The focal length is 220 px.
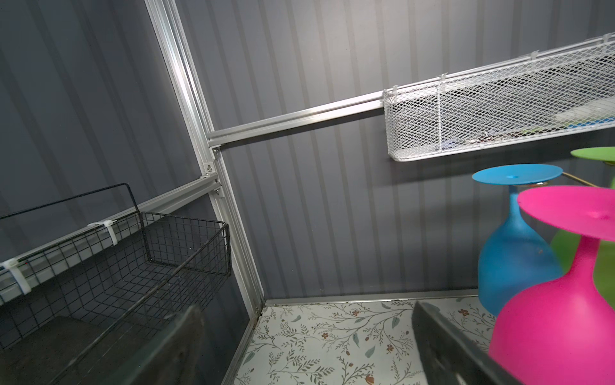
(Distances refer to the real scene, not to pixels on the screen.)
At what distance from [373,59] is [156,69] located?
449 mm

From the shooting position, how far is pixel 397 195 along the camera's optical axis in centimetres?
51.5

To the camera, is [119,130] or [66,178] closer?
[66,178]

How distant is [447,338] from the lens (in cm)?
7.3

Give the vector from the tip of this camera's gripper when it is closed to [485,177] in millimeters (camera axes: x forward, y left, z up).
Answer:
(178, -225, 69)

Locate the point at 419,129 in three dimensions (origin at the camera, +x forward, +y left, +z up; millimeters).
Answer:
(352, -182, 97)

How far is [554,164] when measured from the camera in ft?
1.440

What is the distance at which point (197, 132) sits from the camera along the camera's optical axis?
0.514 meters

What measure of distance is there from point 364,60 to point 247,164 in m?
0.350

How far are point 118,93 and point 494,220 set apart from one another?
79.0cm

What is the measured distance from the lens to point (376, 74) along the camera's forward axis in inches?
17.60

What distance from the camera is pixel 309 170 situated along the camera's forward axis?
1.754ft

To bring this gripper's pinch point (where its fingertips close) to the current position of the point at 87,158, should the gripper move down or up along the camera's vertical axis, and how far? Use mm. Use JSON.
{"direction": "up", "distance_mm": 96}

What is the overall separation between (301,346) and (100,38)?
66.0cm

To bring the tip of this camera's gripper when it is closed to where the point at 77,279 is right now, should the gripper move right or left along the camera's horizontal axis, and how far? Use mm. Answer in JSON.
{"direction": "left", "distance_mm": 288}

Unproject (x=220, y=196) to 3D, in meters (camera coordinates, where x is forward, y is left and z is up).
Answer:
(0.562, 0.227, -0.008)

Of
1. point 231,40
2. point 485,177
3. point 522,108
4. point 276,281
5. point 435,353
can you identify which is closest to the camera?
point 435,353

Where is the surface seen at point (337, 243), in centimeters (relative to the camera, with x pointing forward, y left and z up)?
(58.3, -8.0, -12.9)

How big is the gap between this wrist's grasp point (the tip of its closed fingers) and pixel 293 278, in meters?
0.582

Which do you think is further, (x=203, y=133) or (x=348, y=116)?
(x=203, y=133)

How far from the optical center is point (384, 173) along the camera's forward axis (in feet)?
1.655

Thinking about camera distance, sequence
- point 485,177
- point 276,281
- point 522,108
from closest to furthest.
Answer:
point 485,177
point 522,108
point 276,281

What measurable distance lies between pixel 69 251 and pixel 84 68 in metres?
0.251

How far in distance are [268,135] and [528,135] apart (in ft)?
1.568

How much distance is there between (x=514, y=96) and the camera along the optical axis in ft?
1.151

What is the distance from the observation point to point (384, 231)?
0.550 m

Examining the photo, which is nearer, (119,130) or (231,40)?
(119,130)
